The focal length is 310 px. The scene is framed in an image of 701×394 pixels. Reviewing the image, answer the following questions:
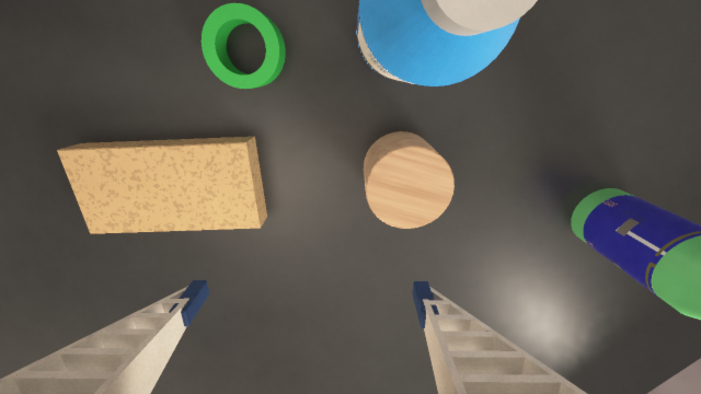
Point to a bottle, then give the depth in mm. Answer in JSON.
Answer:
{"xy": [429, 45], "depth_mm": 103}

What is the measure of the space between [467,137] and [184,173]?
0.209m

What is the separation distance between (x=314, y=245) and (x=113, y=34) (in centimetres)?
20.9

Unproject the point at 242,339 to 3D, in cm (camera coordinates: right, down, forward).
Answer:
(-10.8, 14.3, 31.4)

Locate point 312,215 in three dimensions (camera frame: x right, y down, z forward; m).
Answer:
(-0.032, 0.015, 0.262)

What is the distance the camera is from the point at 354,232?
26.8 centimetres

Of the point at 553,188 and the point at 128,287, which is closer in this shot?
the point at 553,188

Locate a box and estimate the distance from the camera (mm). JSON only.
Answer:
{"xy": [167, 184], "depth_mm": 228}

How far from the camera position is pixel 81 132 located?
237mm

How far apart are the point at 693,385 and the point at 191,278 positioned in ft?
1.879

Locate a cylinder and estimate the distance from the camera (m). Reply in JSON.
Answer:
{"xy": [406, 181], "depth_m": 0.198}

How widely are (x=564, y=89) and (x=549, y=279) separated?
0.166m

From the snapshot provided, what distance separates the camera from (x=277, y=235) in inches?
10.61

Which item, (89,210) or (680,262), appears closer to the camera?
(680,262)

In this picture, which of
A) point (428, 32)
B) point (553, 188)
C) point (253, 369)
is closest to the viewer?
point (428, 32)

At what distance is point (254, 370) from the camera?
330 millimetres

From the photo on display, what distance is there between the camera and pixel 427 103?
0.747 ft

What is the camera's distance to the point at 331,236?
0.270m

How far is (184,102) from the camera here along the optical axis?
22.9 centimetres

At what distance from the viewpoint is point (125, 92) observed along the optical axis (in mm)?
226
